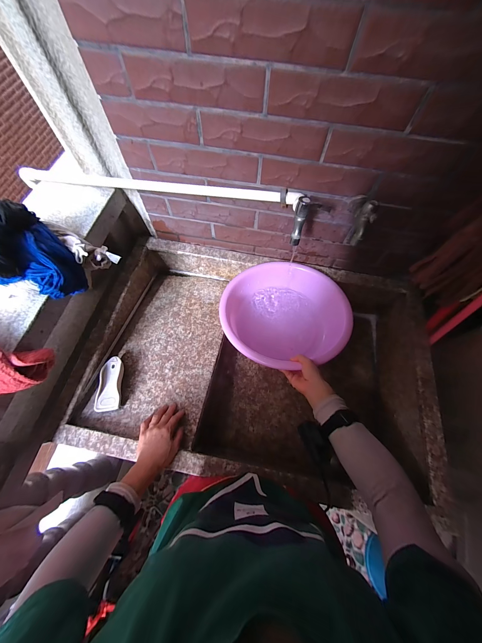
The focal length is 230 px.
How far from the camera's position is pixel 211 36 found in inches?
13.22

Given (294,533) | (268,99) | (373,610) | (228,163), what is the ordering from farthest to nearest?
(228,163) > (268,99) > (294,533) > (373,610)

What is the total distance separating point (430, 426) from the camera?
54.1cm

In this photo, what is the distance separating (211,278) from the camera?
0.857 meters

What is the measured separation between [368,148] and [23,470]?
0.983m

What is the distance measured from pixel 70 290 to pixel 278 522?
20.73 inches

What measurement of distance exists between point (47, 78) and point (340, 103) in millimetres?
514

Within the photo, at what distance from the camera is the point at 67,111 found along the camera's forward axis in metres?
0.459

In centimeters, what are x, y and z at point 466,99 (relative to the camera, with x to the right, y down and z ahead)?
(33.3, -32.8, 34.4)

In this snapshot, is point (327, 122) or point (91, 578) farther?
point (327, 122)

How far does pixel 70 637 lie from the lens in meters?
0.203

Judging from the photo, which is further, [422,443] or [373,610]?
[422,443]

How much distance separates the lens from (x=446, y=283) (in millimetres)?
542

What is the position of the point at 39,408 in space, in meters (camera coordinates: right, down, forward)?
(-0.483, 0.209, 0.558)

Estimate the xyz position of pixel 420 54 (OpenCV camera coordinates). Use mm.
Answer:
(243, -361, 315)

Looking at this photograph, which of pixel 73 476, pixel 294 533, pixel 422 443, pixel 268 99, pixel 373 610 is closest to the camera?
pixel 373 610

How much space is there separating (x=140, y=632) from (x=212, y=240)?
0.724m

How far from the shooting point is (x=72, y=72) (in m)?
0.418

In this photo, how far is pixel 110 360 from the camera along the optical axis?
0.614m

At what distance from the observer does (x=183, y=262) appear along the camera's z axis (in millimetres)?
813

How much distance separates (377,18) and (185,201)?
45.1 centimetres

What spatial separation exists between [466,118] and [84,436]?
0.912 metres
